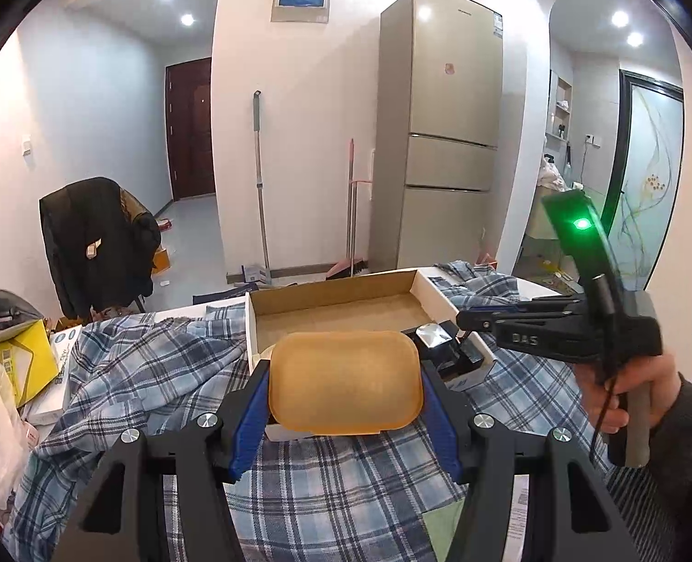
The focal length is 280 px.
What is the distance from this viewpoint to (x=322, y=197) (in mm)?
1622

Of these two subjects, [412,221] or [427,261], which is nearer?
[412,221]

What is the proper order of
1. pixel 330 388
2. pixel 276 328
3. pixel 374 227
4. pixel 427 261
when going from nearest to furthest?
pixel 330 388 < pixel 276 328 < pixel 427 261 < pixel 374 227

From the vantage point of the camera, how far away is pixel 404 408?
9.9 cm

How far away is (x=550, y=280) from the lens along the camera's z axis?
1.99 meters

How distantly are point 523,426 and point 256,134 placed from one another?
5.251 ft

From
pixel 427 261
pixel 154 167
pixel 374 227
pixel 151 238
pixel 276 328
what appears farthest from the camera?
pixel 154 167

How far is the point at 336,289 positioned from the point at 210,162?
406.7cm

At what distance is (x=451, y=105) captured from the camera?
3.415 feet

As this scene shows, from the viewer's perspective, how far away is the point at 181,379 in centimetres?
25.0

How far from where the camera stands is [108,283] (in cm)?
97.0

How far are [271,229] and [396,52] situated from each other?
123.2 centimetres

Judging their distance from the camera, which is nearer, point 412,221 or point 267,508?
point 267,508

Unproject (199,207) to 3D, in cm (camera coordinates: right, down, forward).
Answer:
(-188.6, -96.1, 321.3)

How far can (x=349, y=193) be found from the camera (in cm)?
142.9

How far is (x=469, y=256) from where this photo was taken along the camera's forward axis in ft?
5.05

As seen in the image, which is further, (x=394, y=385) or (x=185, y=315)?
(x=185, y=315)

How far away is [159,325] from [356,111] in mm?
1531

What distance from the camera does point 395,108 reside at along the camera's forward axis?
3.885 feet

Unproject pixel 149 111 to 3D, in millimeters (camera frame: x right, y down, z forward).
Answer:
(-2471, -2175, 2419)

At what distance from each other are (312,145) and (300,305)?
136.0 centimetres

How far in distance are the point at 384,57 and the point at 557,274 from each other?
2.30 metres

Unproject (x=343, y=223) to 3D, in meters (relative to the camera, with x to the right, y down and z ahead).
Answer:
(-0.014, -0.363, 1.738)
